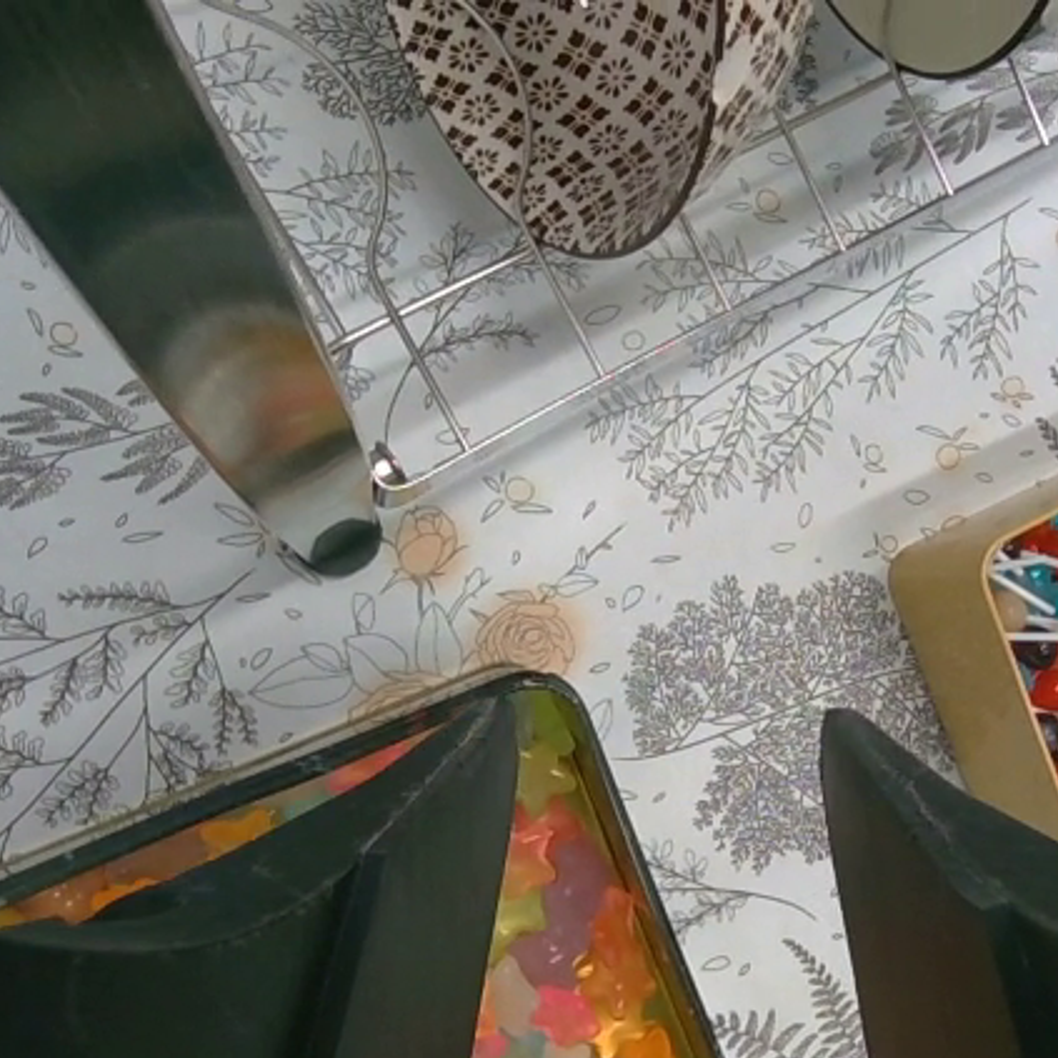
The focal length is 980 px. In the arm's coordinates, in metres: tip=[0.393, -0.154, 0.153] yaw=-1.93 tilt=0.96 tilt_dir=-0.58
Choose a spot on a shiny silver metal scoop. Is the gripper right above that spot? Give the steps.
Shiny silver metal scoop: pixel (71, 98)
Spot straight below the gripper: (566, 704)
Gap right in the picture ≈ -0.067 m
Gap up in the picture ≈ 0.055 m
Picture right, in the arm's axes = (cos(yaw), sin(yaw)) = (cos(-1.93), sin(-1.93)) = (-0.352, -0.936)
Picture up, in the arm's axes = (-sin(yaw), cos(yaw)) = (0.936, -0.352)
Move = gap right × picture right + gap up × picture up = -0.067 × (-0.352, -0.936) + 0.055 × (0.936, -0.352) = (0.075, 0.043) m
New position = tip + move = (0.393, -0.154) + (0.075, 0.043) = (0.468, -0.111) m
Distance to move = √(0.075² + 0.043²) = 0.086 m
Lined up (within 0.02 m)? 0.086 ≥ 0.02, so no
